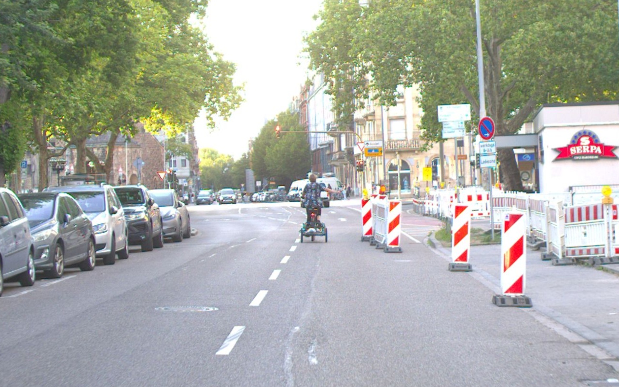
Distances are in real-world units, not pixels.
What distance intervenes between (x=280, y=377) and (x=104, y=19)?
33470 millimetres

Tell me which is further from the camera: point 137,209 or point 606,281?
point 137,209

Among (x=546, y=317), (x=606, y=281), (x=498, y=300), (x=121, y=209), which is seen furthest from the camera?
(x=121, y=209)

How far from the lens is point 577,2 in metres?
75.2

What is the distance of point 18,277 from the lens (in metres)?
24.2

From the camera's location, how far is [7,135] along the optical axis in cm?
4774

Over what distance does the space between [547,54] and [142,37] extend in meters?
29.3

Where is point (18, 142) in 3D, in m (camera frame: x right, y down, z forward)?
(-8.37, -1.47, 47.76)

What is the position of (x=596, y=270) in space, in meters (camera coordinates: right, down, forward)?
(4.76, 1.28, 27.35)

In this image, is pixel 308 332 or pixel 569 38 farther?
pixel 569 38

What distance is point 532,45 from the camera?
71468 mm

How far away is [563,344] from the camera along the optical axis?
15777 millimetres

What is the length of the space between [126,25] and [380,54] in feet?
94.3

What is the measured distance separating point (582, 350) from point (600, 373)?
1.80 metres

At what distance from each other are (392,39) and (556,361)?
62.0 metres

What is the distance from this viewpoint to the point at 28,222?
25.4 m

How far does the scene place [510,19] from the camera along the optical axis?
7369 cm

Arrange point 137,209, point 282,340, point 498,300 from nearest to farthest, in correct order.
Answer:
point 282,340
point 498,300
point 137,209

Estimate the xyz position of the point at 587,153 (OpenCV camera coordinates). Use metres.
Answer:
(11.39, -1.62, 67.50)

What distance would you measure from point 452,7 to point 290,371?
62.4 m

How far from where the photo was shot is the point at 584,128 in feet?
222

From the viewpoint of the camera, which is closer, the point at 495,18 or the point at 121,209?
the point at 121,209

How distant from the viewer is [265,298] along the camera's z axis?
2219cm
